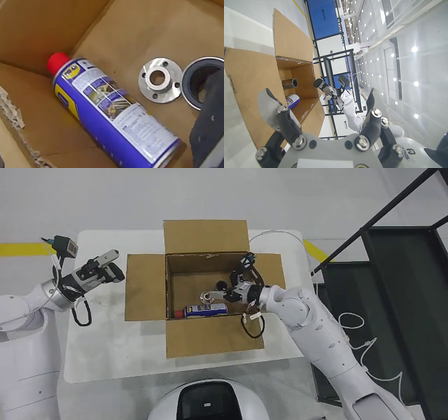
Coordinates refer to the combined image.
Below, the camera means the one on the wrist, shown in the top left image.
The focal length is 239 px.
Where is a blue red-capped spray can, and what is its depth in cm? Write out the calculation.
Location: (113, 120)
Edge pixels: (89, 134), (125, 92)
Size in pixels = √((125 - 89)² + (134 - 92)²) = 55 px
Physical size ≈ 6.2 cm
Depth = focal length × physical size / size in pixels = 239 × 6.2 / 55 = 26.9 cm
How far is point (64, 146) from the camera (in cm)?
22.2
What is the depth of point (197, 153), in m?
0.09
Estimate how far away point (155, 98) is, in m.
0.30
